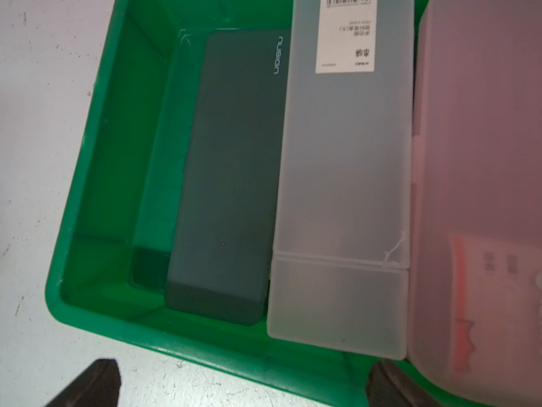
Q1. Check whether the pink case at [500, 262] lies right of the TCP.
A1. yes

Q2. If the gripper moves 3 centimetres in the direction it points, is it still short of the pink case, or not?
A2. yes

